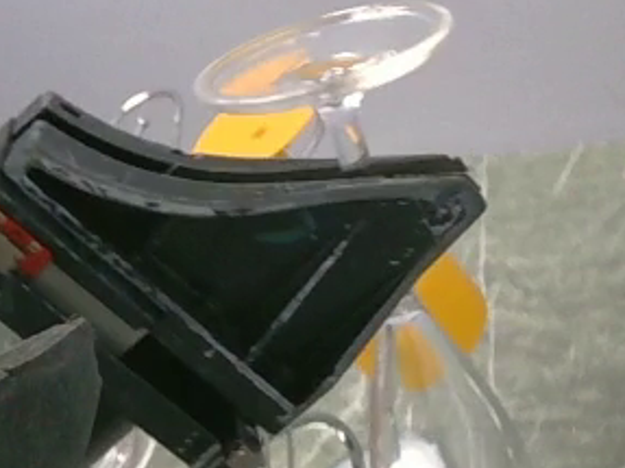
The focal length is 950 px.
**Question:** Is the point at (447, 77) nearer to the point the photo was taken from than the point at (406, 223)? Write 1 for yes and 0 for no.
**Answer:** 0

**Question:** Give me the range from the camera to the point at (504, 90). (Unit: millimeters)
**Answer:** 815

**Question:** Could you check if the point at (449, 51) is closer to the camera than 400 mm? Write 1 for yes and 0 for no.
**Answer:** 0

